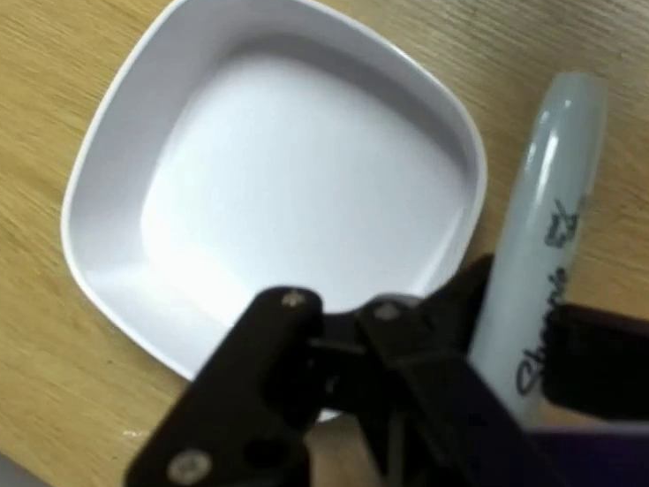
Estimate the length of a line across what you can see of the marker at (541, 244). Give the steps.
True size ≈ 1.6 cm
Edges: (500, 235), (573, 252)
Size in pixels = √((573 - 500)² + (252 - 235)²) = 75 px
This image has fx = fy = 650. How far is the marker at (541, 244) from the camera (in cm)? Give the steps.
Distance from the camera = focal length × true size / size in pixels = 650 × 1.6 / 75 = 13.9 cm
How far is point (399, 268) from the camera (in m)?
0.329
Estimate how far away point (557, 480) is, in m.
0.075
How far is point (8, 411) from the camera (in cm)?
37.8
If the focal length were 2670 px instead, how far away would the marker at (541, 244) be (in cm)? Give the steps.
Distance from the camera = focal length × true size / size in pixels = 2670 × 1.6 / 75 = 57.0 cm
